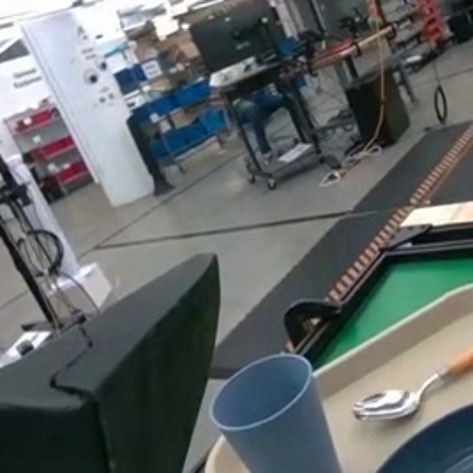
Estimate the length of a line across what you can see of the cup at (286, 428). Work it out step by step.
Real size ≈ 7.2 cm
Edges: (232, 444), (323, 418)
Size in pixels = √((323 - 232)² + (444 - 418)²) = 95 px
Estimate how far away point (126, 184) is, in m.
5.277
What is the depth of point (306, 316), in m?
0.797
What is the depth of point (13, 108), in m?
4.821
